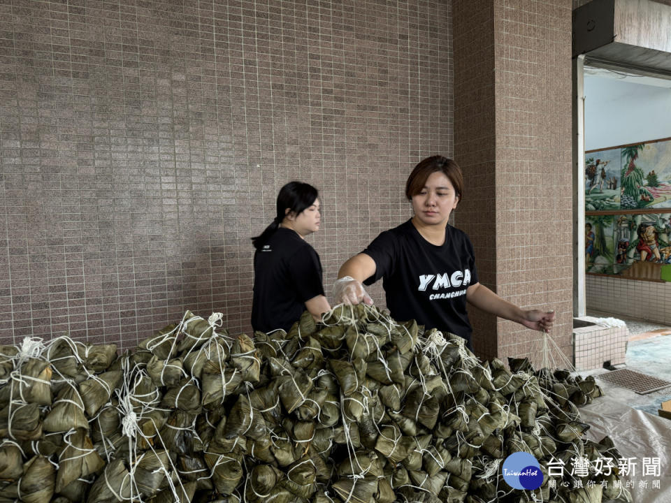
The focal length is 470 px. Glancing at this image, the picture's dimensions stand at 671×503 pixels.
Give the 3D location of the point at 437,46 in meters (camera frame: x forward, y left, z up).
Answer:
(3.81, -0.83, 1.67)

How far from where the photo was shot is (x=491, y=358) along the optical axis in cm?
355

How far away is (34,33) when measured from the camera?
8.96 ft

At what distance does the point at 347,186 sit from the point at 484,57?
4.65 feet

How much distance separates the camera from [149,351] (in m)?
1.08

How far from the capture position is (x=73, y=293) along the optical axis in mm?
2877

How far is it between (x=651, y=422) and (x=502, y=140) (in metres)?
2.30

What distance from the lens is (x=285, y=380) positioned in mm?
1063

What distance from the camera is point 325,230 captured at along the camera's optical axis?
3.55 meters

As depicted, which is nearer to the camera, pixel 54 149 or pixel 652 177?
pixel 54 149

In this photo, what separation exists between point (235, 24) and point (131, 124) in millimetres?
994

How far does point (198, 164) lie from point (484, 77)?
2.22m

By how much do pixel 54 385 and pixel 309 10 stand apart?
125 inches

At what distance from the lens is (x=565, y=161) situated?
12.4 ft

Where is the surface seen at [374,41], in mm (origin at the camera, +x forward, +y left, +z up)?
(3588, -303, 1611)

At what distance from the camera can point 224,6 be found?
3148mm

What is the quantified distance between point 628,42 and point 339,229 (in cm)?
270

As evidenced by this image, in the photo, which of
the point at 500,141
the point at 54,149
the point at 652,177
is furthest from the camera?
the point at 652,177

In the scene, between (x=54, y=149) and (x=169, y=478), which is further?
(x=54, y=149)

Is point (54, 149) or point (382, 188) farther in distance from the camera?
point (382, 188)

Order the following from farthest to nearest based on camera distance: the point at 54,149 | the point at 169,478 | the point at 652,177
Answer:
the point at 652,177 → the point at 54,149 → the point at 169,478

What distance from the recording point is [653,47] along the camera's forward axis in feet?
12.5

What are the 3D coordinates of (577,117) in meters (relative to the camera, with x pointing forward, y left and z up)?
(3.99, -2.06, 1.15)
